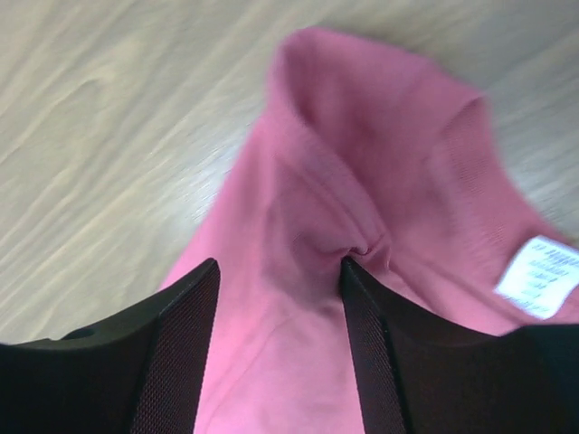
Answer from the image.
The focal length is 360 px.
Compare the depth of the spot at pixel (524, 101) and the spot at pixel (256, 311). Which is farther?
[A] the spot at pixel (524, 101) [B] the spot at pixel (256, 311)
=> B
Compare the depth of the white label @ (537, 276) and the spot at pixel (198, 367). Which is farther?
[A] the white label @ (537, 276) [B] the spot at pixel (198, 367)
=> A
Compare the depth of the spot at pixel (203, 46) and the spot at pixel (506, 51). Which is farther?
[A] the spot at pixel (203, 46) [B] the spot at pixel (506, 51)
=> A
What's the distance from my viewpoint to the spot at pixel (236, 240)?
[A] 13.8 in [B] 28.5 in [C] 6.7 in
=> C
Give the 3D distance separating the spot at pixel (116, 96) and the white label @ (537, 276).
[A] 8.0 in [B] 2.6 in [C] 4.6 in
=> A
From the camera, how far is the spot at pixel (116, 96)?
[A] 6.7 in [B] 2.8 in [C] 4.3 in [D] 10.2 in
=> A
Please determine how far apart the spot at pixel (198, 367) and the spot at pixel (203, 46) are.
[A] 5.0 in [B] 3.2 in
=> A
